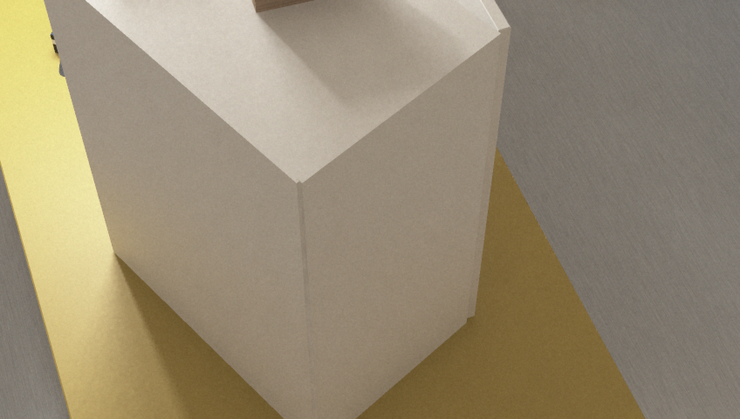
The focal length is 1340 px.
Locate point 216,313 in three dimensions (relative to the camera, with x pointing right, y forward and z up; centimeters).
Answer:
(-18.6, 163.6, -12.7)

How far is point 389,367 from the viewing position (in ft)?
5.45

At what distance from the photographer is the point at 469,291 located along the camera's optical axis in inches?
66.90

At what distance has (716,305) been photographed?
2.65 m

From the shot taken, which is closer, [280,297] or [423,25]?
[423,25]

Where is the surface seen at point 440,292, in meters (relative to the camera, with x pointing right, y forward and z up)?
(0.085, 1.629, -0.101)

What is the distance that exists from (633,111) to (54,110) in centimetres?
142.1

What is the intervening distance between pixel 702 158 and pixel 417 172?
1634 mm

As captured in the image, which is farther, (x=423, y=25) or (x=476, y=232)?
(x=476, y=232)

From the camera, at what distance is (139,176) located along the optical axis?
1.55 m

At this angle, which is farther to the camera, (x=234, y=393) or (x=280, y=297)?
(x=234, y=393)

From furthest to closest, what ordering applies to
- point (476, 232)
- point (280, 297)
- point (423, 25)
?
point (476, 232)
point (280, 297)
point (423, 25)

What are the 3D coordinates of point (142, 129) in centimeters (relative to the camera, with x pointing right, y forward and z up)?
(-24.3, 144.0, 8.5)

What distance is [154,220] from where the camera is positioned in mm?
1601

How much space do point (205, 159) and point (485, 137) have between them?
0.999 feet

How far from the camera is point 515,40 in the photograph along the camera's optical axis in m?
3.06

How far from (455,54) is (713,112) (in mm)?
1771

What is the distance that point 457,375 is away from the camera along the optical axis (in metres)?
1.72

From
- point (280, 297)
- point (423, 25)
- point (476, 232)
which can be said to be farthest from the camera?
point (476, 232)

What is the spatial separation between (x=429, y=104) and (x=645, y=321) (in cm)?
145.5

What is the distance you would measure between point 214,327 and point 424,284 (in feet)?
0.94

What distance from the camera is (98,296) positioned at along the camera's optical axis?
178.9 centimetres

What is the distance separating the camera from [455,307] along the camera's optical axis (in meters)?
1.70
